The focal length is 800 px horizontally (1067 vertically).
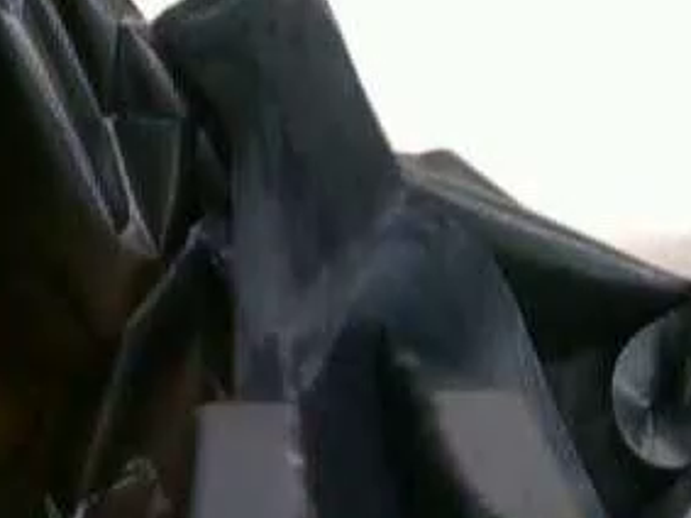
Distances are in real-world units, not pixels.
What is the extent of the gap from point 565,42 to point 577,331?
127mm

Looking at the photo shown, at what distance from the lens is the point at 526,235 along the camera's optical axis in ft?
1.326

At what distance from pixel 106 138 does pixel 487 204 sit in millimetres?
263

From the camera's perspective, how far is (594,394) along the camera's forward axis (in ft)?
1.326

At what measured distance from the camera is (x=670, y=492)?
371mm

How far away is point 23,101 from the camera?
0.169m

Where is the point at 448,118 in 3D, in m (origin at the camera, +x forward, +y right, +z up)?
(0.474, 0.056, 0.059)

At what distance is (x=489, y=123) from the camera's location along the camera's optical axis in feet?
1.529

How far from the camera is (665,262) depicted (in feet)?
1.402

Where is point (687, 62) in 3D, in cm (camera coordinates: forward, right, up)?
(44.2, 17.5, 7.5)

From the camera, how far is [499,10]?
47.6 centimetres

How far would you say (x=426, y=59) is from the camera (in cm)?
48.3

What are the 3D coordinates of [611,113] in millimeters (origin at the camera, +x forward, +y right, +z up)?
(448, 139, 56)

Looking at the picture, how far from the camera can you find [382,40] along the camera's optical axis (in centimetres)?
49.3
